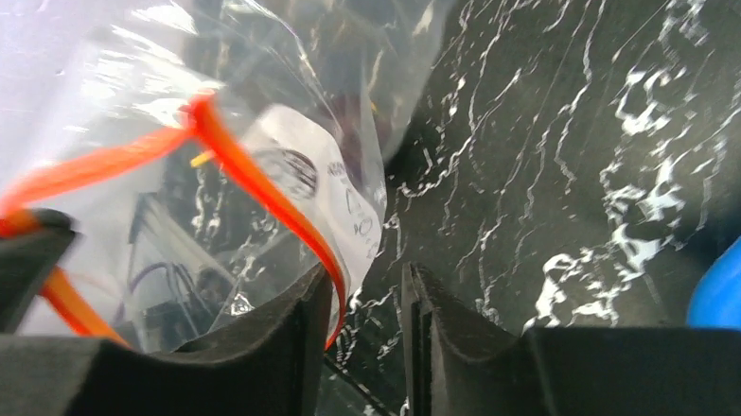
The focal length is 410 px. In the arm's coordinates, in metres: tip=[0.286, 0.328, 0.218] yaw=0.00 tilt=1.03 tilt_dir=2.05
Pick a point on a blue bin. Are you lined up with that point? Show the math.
Blue bin: pixel (740, 299)
Where the gripper would land if lowered vertically: (531, 243)
Offset right in the picture: about 0.111 m
Offset up in the picture: about -0.011 m
Picture right, in the arm's axes = (cos(yaw), sin(yaw)) = (cos(0.00), sin(0.00)) = (1.000, 0.000)
Picture up, in the arm's axes = (-sin(yaw), cos(yaw)) = (0.000, 1.000)
Move = offset right * picture right + offset up * picture up = 0.111 * (1.000, 0.000) + (-0.011) * (0.000, 1.000) = (0.111, -0.011) m
New position = tip + move = (0.286, 0.328) + (0.111, -0.011) = (0.397, 0.317) m
Length of the move = sqrt(0.111^2 + (-0.011)^2) = 0.112 m
Lined up (within 0.02 m)? 0.112 >= 0.02, so no
